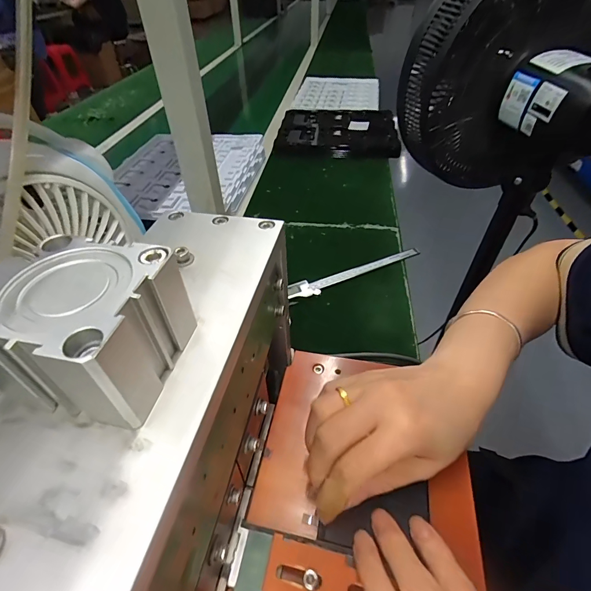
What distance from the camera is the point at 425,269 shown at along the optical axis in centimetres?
86.8

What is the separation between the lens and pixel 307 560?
192 millimetres

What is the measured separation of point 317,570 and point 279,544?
24mm

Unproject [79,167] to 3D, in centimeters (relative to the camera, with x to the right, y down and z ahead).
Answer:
(-22.2, -13.2, 35.5)

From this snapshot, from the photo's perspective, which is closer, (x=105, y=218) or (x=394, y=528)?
(x=394, y=528)

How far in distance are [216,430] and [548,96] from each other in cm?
54.8

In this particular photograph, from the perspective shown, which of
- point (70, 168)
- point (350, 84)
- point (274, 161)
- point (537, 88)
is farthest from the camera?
point (350, 84)

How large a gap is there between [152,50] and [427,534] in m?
0.514

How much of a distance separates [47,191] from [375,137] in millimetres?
779

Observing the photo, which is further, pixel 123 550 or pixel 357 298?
pixel 357 298

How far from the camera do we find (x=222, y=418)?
166mm

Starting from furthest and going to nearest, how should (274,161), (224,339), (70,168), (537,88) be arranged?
(274,161) → (537,88) → (70,168) → (224,339)

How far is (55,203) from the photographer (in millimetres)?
330

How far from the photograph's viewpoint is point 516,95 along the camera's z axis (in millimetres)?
481

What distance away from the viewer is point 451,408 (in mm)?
214

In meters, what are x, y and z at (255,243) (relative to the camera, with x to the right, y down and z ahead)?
(-0.023, -0.030, 0.198)

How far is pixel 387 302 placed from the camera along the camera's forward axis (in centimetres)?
49.9

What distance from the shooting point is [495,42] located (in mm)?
495

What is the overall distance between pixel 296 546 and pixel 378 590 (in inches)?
1.90

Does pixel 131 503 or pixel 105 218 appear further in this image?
pixel 105 218

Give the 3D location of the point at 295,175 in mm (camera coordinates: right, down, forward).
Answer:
(1, -281, 811)

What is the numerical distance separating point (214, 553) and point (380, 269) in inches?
17.73

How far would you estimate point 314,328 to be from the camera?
0.481 metres
